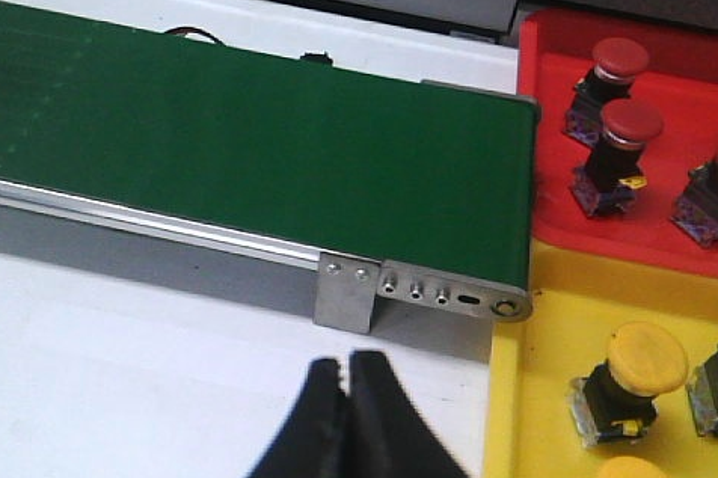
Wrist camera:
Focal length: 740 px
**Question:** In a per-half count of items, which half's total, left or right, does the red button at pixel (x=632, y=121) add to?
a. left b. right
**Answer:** b

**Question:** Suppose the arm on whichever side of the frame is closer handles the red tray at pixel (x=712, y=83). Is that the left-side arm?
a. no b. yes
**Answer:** a

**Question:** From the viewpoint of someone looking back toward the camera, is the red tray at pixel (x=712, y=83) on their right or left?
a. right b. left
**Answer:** b

